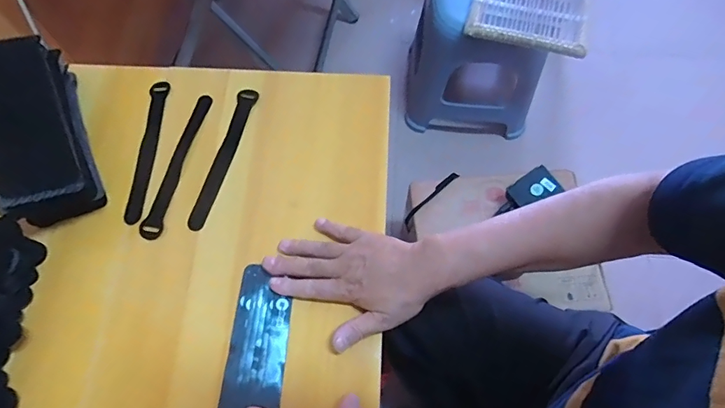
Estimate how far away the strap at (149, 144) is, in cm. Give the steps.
Edges: (161, 81), (130, 225)
Actual size ≈ 18.3 cm
Apparent size = √((161 − 130)² + (225 − 81)²) = 147 px
Focal length ≈ 440 px
Distance from the camera = focal length × actual size ÷ apparent size = 440 × 18.3 ÷ 147 = 54.8 cm
